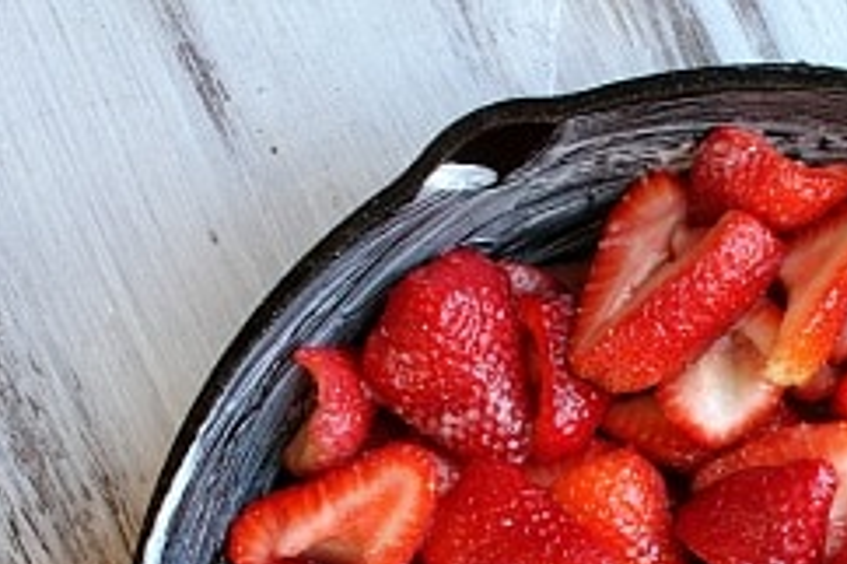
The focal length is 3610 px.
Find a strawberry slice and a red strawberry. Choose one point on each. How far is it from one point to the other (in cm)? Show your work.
Strawberry slice: pixel (453, 359), depth ≈ 86.1 cm
Red strawberry: pixel (348, 520), depth ≈ 86.5 cm
Offset across the image ≈ 4.6 cm
Depth offset = 86.5 − 86.1 = 0.4 cm
Distance = √(offset across the image² + depth offset²) = √(4.6² + 0.4²) = 4.6 cm
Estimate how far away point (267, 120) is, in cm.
91.4
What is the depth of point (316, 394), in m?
0.873
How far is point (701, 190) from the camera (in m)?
0.868
